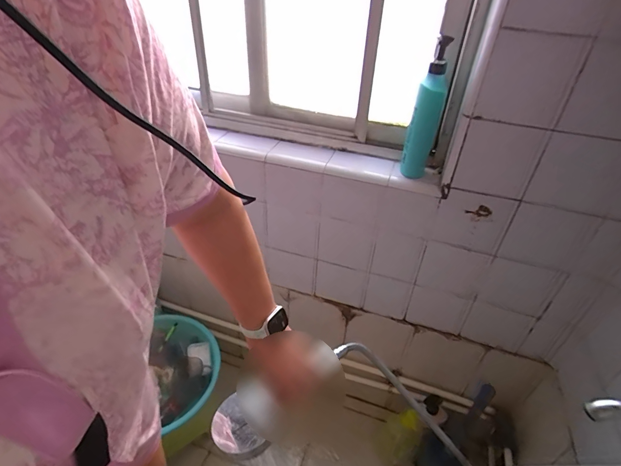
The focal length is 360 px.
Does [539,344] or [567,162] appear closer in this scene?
[567,162]

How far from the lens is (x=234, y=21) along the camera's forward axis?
0.869 metres

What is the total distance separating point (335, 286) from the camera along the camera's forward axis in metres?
1.062

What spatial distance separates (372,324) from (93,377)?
945mm

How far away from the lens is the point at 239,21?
865mm

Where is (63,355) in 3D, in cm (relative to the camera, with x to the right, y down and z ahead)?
(-16.6, 8.2, 24.1)

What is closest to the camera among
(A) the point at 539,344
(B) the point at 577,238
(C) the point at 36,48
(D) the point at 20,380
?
(C) the point at 36,48

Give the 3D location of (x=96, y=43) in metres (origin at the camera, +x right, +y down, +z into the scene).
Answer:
(-0.126, -0.111, 0.212)

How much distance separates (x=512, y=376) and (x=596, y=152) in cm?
65.8

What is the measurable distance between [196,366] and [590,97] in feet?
3.829

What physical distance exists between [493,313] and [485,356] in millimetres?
200

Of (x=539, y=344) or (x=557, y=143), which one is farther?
(x=539, y=344)

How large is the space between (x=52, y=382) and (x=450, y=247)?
2.696 feet

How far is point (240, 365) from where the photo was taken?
1478 mm

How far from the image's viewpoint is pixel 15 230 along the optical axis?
0.197 m

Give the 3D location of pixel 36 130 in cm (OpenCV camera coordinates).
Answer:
(-15.0, -5.6, 19.7)

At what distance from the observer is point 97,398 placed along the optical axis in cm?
27.7

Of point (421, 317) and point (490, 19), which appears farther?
point (421, 317)

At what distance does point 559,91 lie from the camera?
0.792 m

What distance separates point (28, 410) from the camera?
8.74 inches

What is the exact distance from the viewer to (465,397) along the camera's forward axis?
1.132 m

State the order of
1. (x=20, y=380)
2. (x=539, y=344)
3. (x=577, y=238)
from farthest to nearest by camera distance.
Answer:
(x=539, y=344), (x=577, y=238), (x=20, y=380)

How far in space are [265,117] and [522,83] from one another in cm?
62.1
